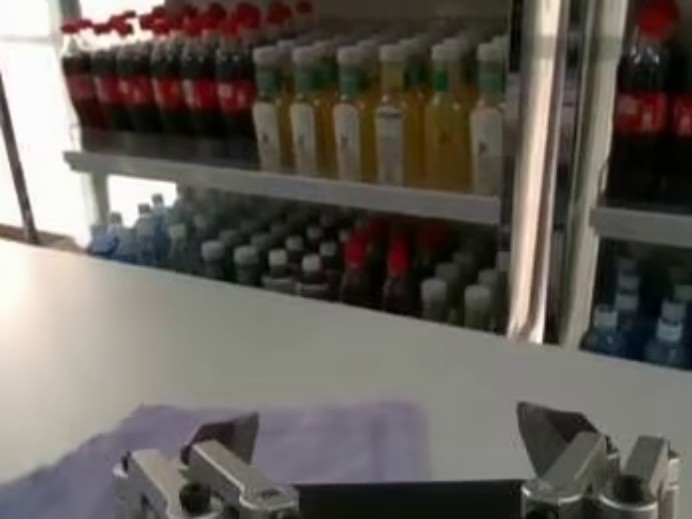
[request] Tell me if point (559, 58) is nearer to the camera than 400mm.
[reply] no
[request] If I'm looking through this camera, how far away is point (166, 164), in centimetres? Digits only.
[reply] 116.2
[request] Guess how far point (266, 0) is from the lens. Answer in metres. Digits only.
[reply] 1.374
